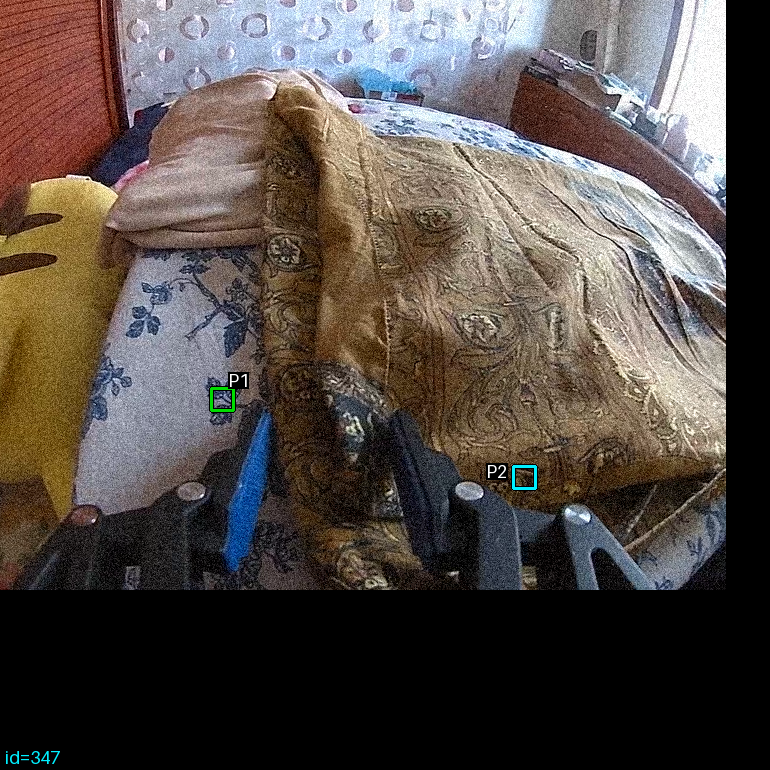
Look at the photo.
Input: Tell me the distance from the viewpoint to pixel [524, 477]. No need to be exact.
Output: About 107 mm
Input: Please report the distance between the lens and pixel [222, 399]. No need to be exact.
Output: About 127 mm
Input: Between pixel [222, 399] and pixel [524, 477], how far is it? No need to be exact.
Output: About 113 mm
